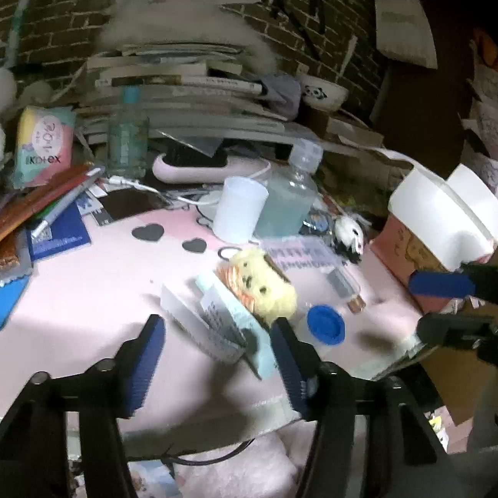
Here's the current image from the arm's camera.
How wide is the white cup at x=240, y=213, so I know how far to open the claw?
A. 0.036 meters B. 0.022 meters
A
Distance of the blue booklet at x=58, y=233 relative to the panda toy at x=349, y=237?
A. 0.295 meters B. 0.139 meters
A
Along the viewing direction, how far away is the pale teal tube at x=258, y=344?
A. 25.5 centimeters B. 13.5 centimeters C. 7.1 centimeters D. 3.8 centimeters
B
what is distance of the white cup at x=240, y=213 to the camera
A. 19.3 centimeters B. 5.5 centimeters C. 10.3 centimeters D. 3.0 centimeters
A
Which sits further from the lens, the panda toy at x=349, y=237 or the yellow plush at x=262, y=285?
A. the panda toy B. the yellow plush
A
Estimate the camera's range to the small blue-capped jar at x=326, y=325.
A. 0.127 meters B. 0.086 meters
A
